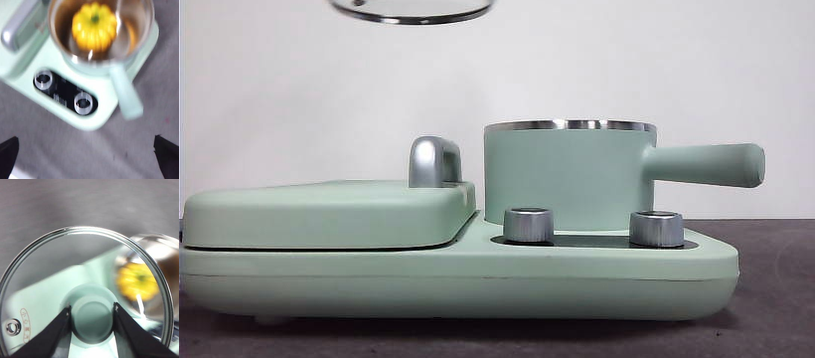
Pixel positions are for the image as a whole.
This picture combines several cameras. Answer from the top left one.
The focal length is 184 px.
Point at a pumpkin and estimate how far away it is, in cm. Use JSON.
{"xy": [94, 25], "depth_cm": 30.5}
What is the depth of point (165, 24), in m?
0.412
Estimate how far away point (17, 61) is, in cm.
32.8
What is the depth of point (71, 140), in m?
0.385
